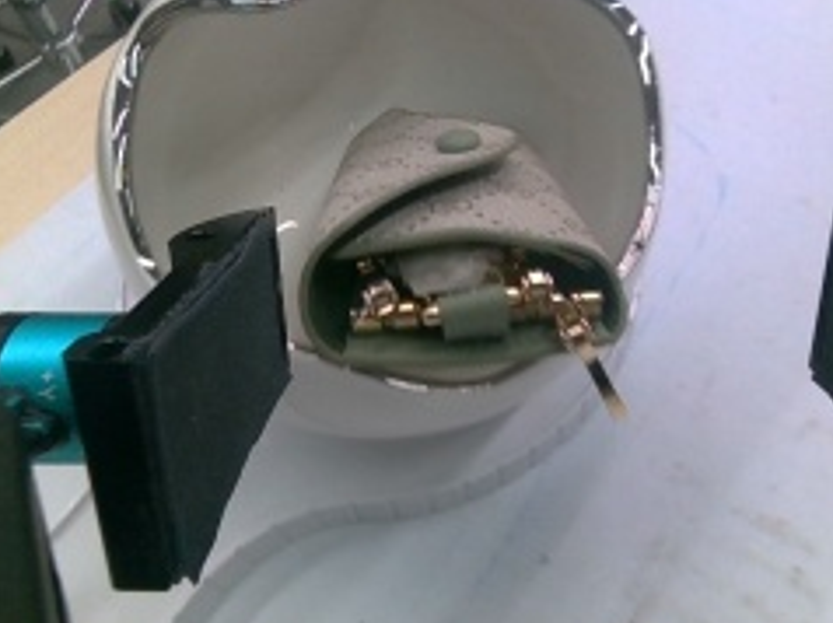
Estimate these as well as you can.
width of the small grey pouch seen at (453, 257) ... 5.8 centimeters
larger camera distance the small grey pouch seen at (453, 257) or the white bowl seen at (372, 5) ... The white bowl
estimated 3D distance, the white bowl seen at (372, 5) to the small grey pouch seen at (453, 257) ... 10.3 centimeters
